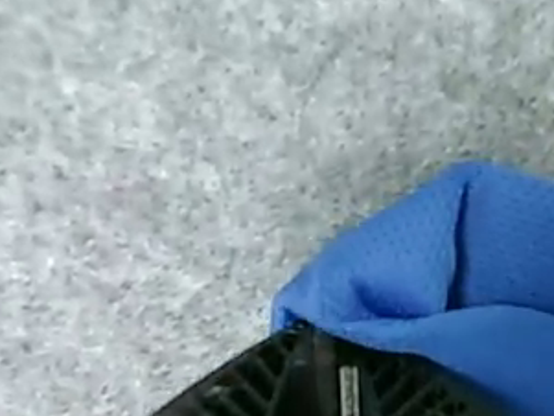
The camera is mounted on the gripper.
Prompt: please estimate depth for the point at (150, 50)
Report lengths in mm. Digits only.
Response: 110

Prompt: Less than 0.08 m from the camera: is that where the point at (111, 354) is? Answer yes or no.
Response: no

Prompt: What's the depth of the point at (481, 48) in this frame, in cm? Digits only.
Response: 10.5

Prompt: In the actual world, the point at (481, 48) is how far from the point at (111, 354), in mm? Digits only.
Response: 68

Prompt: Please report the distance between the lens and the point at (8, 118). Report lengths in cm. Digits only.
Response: 11.4

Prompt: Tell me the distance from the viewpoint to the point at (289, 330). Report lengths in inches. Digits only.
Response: 4.6

